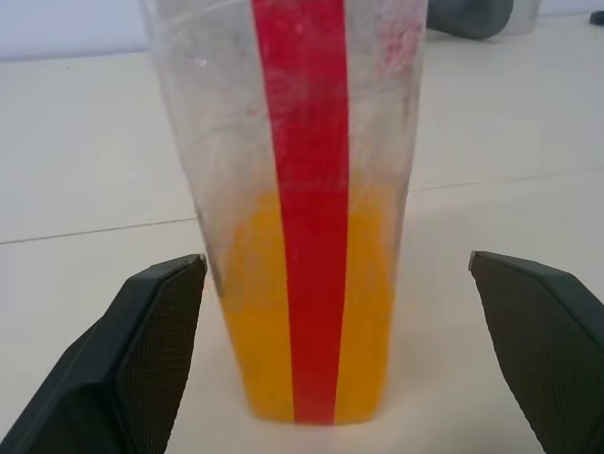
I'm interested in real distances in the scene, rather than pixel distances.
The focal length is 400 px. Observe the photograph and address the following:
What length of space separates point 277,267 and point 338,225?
0.02 m

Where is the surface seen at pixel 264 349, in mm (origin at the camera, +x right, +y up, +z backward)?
(-9, -31, -101)

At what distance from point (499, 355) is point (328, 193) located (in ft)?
0.17

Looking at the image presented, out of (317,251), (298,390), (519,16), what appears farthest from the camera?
(519,16)

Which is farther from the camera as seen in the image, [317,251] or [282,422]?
[282,422]

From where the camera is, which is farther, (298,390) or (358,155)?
(298,390)

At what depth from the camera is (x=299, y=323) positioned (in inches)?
3.70

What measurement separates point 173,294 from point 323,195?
35mm

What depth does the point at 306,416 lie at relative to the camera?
0.12 metres

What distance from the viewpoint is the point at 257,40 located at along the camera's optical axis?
6.2 cm

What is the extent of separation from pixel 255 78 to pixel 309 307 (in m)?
0.05

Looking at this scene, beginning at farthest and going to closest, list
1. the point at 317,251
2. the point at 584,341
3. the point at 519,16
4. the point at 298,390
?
the point at 519,16 → the point at 298,390 → the point at 317,251 → the point at 584,341

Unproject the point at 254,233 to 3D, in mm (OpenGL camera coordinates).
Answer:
(-10, -1, -80)

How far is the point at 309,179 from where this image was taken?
2.93 inches

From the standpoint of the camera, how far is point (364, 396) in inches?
4.58

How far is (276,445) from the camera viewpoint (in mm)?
115

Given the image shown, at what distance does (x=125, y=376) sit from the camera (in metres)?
0.06

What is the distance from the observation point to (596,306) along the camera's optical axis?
0.218ft

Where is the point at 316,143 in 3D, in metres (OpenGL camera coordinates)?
(0.003, 0.015, -0.072)

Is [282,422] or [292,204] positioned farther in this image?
[282,422]

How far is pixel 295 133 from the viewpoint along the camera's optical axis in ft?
0.23

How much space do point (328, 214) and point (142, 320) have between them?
3.8cm

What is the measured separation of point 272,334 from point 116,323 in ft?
0.13
